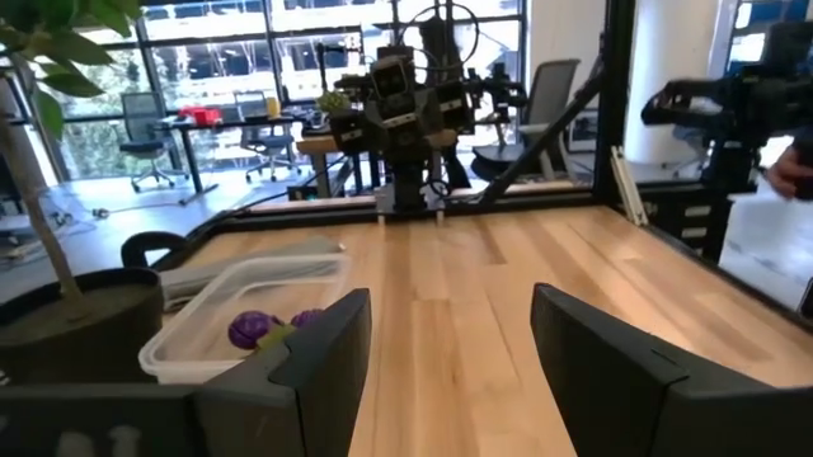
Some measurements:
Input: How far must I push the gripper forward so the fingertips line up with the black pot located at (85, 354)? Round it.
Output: 15 cm.
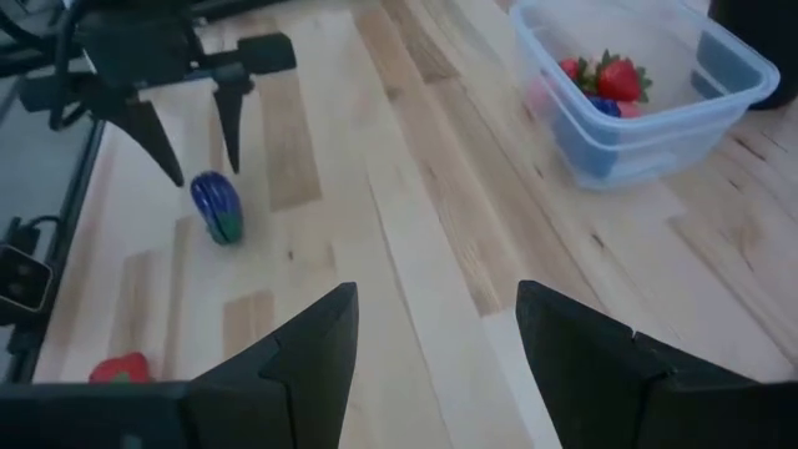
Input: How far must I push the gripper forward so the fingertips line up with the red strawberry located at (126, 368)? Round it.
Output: 11 cm.
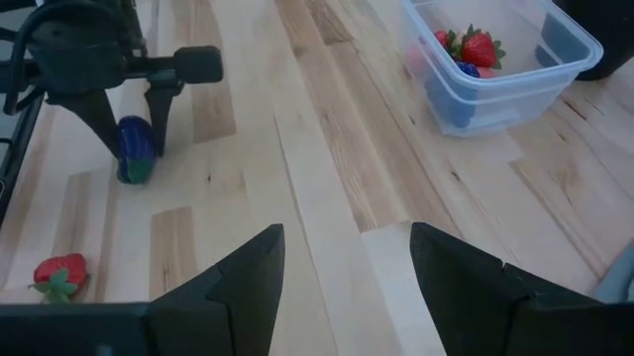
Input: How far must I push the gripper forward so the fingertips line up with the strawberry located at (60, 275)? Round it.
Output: 10 cm.
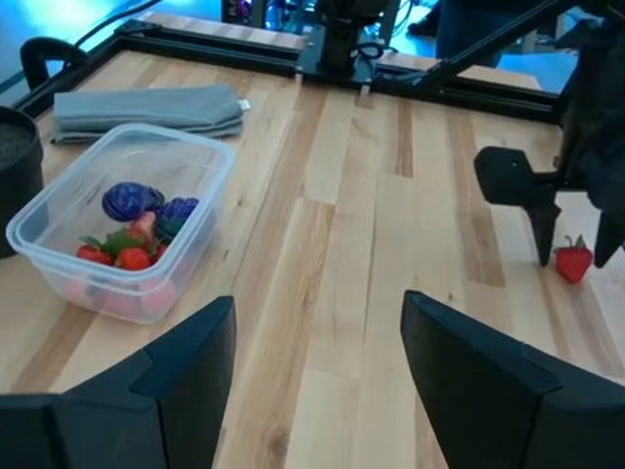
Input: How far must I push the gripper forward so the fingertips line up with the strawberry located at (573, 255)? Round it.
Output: 28 cm.
